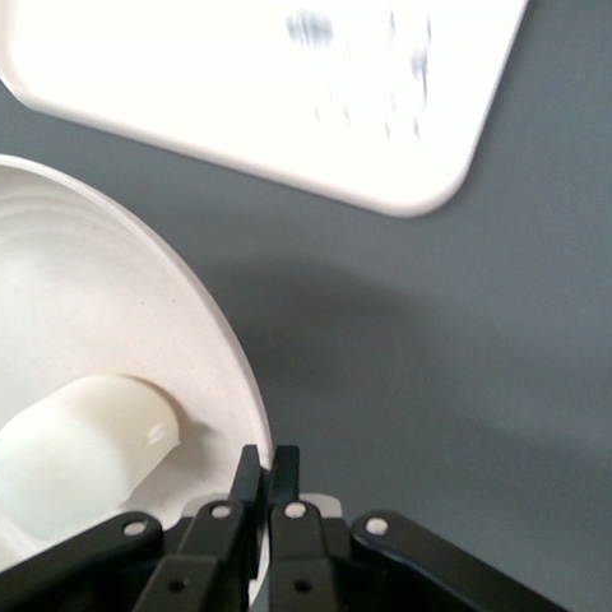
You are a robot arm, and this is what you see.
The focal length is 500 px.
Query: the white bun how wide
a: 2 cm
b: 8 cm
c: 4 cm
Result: c
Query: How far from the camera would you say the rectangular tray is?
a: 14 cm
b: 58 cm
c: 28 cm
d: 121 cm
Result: c
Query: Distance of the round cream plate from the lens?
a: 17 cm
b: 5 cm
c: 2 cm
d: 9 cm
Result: a
